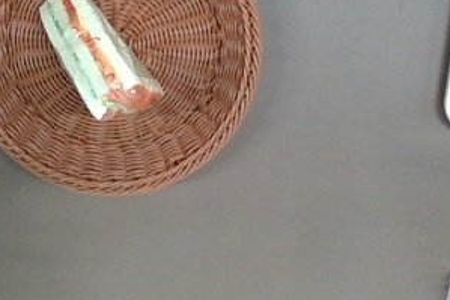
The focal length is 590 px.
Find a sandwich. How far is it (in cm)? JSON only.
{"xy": [116, 85], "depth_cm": 49.9}
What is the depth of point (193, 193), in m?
0.656
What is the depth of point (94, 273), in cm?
67.7
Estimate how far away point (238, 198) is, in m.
0.658
